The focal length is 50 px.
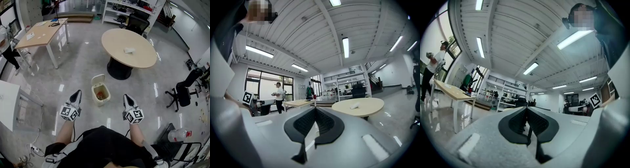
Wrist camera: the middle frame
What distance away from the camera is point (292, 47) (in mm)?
1617

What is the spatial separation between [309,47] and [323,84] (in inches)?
175.25

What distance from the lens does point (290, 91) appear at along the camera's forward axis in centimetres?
391.4

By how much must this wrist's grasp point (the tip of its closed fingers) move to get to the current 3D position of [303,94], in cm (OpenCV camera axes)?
(-112.8, 103.0, 411.9)

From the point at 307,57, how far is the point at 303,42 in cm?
91.6

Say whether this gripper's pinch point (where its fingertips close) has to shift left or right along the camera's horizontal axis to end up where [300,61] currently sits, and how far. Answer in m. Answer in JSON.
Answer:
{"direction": "left", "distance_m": 0.825}

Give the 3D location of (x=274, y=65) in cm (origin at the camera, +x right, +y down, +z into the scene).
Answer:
(-269.6, -108.9, 252.0)

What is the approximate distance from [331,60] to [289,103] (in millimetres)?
3117

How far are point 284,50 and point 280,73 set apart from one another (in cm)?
228.8

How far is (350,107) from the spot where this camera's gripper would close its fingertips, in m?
0.84

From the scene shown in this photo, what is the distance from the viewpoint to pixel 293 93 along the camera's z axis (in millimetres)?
4074

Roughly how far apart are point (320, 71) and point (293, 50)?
9.435 feet

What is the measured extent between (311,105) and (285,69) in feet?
11.07

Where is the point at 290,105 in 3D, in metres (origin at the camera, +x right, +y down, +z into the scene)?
(-0.813, 0.722, 1.386)

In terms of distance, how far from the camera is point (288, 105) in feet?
4.74

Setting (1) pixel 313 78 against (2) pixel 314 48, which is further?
(1) pixel 313 78

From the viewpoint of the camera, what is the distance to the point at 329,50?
206.3 cm

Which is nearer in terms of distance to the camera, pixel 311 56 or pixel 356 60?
pixel 311 56

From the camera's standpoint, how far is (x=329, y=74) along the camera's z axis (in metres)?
5.80

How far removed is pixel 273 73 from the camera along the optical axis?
2857mm

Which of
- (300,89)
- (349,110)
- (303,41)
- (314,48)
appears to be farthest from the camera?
(300,89)

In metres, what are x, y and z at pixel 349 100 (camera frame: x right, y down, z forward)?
(0.853, 0.469, 1.126)

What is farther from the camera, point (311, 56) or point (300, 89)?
point (300, 89)

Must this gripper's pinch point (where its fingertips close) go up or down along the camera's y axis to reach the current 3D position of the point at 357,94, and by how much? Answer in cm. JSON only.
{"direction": "down", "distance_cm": 34.7}

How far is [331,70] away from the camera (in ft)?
12.73

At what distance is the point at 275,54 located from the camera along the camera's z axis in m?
1.73

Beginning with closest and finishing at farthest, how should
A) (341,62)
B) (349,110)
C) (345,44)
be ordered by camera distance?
1. (349,110)
2. (345,44)
3. (341,62)
